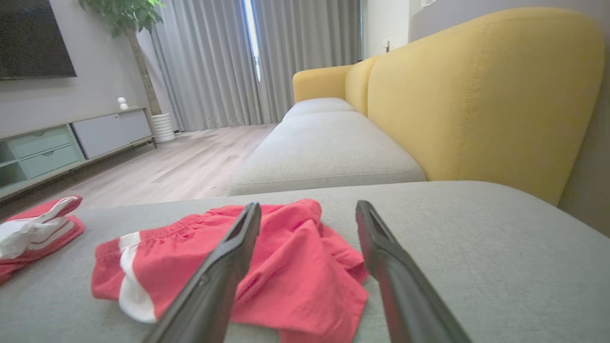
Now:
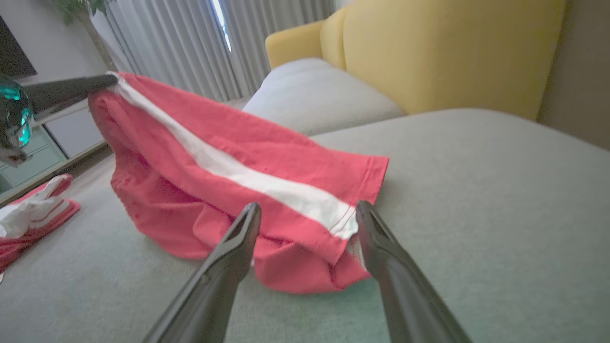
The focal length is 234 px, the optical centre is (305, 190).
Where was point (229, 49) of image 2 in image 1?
[259, 78]
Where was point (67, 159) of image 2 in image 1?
[86, 159]
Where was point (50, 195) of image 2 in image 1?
[56, 216]
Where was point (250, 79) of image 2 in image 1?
[274, 107]
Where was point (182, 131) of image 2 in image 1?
moved
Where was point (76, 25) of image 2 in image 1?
[122, 39]
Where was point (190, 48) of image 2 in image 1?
[222, 73]
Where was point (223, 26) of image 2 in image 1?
[256, 57]
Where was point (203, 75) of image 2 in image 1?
[230, 98]
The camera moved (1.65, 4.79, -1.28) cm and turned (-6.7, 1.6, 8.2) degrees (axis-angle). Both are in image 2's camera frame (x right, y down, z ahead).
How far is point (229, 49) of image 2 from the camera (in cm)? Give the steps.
In image 1: (259, 78)
Lens distortion: small
Corrected for the turn = (259, 78) rotated by (6.7, -1.6, -8.2) degrees = (230, 50)
Shift in x = 230 - 229 = 1 px, too small to triangulate
Depth ≈ 323.7 cm
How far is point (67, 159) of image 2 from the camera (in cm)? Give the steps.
In image 1: (86, 159)
Lens distortion: too large to triangulate
Depth ≈ 187.3 cm
